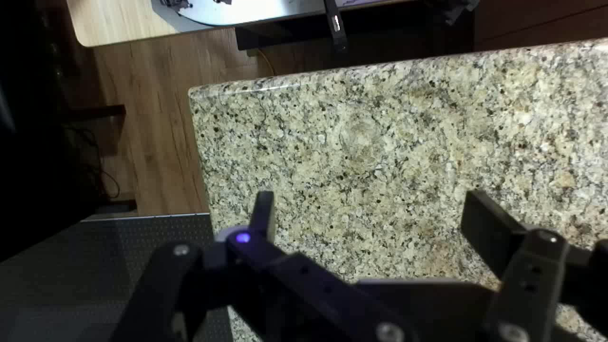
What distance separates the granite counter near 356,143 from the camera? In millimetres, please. 455 mm
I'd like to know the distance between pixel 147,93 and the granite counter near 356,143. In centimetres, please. 124.3 cm
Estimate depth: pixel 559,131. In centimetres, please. 41.9 cm
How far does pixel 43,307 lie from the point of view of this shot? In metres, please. 1.755 m
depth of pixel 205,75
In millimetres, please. 1379 mm
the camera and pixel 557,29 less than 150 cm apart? yes
